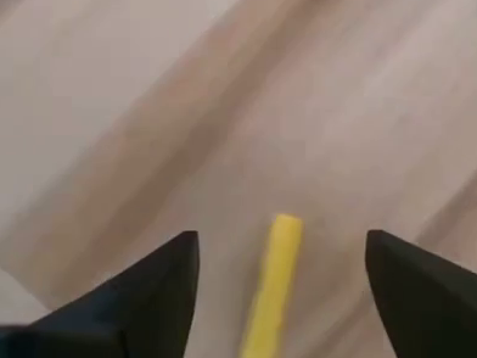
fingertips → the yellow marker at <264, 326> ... 2.9 centimeters.
